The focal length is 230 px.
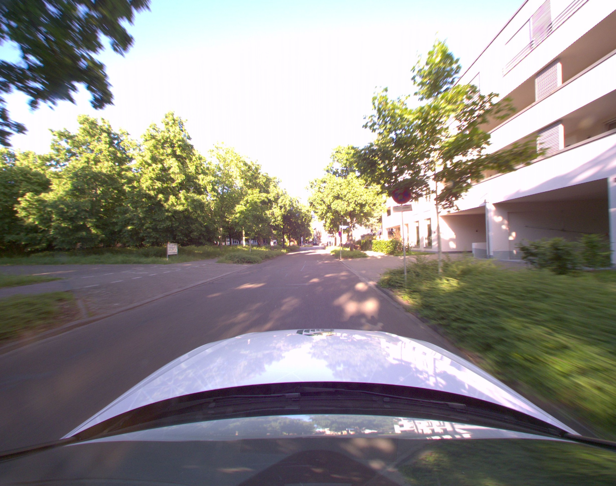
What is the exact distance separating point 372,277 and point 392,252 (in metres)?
17.0

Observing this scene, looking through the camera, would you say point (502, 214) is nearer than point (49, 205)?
Yes

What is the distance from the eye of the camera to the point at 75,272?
11.8 m

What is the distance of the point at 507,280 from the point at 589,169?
10217 mm

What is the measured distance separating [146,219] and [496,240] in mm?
24616

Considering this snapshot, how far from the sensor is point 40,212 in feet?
62.2

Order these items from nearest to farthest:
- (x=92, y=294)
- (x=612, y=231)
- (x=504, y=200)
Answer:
(x=92, y=294), (x=612, y=231), (x=504, y=200)

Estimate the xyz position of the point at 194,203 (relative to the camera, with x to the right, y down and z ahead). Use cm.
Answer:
(-975, -316, 1901)

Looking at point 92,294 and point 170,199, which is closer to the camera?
point 92,294

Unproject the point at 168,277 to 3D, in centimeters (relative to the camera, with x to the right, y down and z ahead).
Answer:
(-659, 163, 1054)

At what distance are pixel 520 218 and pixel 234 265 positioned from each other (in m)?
19.6

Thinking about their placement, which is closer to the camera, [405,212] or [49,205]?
[49,205]

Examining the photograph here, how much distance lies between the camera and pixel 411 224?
28.1 meters

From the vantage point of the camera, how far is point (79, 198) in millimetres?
20703

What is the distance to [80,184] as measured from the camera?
19120 mm

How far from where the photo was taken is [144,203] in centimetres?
1729

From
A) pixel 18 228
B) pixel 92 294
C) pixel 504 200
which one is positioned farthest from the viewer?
pixel 18 228

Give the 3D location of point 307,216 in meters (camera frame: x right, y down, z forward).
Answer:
(-1.01, -5.44, 49.37)

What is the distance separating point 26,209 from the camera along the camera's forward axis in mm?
18778

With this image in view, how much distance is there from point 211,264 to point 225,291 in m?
9.54

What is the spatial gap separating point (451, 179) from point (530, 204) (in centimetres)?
1238

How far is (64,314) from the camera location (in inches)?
195

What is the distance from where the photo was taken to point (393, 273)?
785 centimetres
